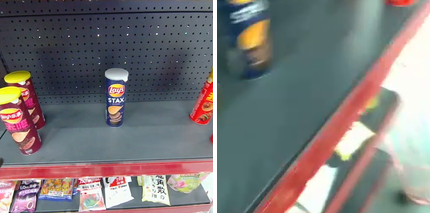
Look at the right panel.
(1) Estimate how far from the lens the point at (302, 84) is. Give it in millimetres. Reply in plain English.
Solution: Looks like 451 mm.
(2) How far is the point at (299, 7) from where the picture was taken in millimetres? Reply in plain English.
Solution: Close to 612 mm.
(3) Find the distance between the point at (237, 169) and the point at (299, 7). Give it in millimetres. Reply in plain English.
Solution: The distance is about 402 mm.
